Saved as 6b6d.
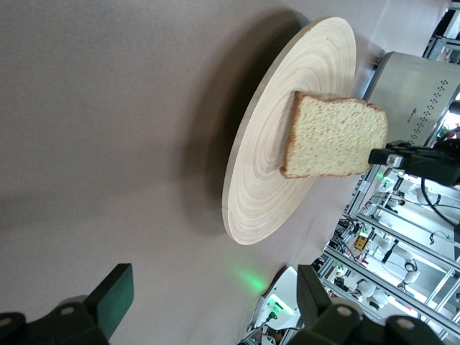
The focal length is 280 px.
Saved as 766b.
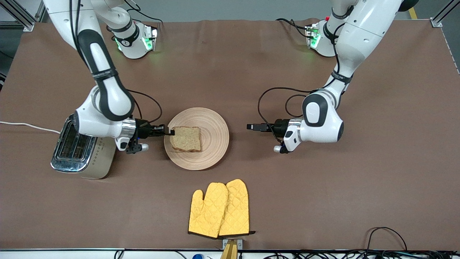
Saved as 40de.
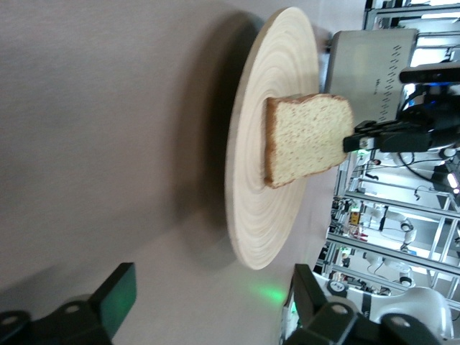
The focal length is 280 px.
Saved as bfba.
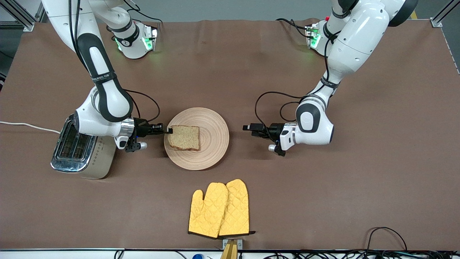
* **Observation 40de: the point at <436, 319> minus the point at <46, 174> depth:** 55.1 centimetres
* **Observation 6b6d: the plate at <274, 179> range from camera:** 42.0 centimetres
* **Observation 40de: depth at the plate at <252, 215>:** 33.6 centimetres
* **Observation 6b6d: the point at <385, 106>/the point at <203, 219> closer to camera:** the point at <203, 219>
